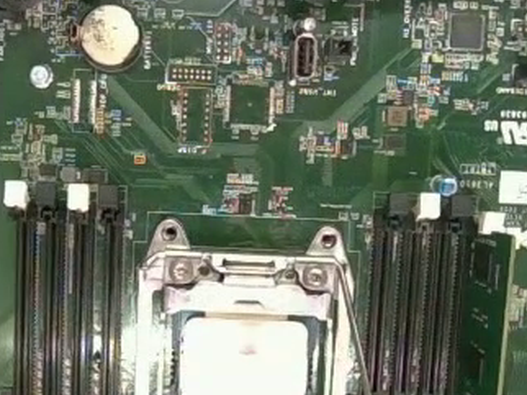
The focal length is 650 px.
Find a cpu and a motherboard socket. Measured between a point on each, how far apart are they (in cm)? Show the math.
Cpu: at (249, 369), depth ≈ 22.8 cm
Motherboard socket: at (166, 377), depth ≈ 23.4 cm
Gap in the image plane ≈ 3.0 cm
Depth gap = 23.4 - 22.8 = 0.6 cm
Distance = sqrt(gap in the image plane^2 + depth gap^2) = sqrt(3.0^2 + 0.6^2) = 3.1 cm
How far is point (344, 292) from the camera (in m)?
0.231
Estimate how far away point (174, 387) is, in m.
0.234
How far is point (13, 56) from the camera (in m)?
0.227
